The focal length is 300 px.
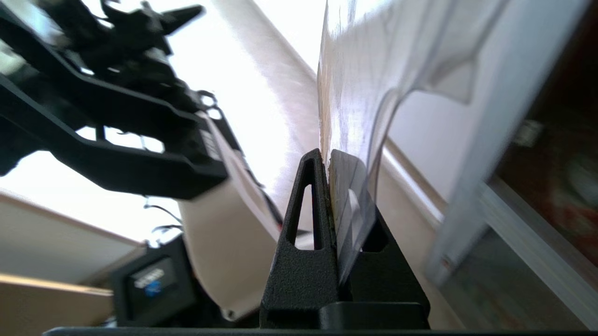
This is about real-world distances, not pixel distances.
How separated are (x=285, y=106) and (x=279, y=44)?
600 mm

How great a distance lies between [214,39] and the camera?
2479mm

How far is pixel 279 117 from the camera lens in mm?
1847

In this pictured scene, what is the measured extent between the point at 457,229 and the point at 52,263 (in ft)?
4.686

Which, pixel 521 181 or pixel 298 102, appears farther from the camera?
pixel 298 102

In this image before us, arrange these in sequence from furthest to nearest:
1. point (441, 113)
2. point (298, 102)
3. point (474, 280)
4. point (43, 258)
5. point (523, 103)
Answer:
1. point (298, 102)
2. point (43, 258)
3. point (441, 113)
4. point (474, 280)
5. point (523, 103)

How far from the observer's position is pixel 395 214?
133.8cm

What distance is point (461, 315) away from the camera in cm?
84.8

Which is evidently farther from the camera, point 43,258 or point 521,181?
point 43,258

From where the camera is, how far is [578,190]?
0.340m

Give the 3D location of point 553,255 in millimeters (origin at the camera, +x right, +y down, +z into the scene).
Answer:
(281, 99, 332)

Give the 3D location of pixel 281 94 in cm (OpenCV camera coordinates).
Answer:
(-12.0, -46.5, 194.8)

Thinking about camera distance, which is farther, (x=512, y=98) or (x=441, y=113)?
(x=441, y=113)

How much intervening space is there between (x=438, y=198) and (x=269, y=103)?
120.2cm

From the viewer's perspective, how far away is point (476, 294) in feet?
2.079

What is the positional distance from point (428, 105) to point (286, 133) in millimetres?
1045

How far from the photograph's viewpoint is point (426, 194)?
1.171 metres

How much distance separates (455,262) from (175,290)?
0.550m

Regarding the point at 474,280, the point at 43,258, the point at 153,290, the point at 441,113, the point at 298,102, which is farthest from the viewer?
the point at 298,102

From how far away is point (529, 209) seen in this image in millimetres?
354

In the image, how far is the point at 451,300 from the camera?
0.846 metres

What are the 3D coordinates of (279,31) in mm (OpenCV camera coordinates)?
(-140, -917, 2052)

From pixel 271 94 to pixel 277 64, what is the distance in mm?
280
